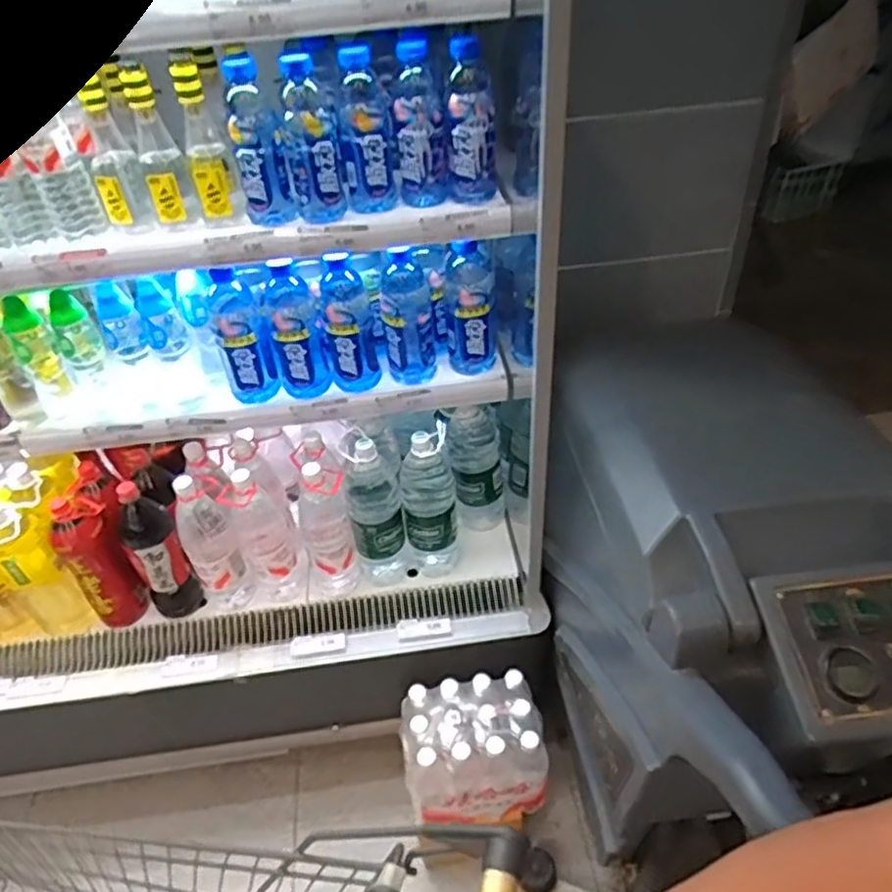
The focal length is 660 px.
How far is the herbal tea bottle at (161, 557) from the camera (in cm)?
121.9
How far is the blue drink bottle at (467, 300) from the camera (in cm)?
113.1
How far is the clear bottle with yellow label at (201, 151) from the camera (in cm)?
92.1
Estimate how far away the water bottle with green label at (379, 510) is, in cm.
126.2
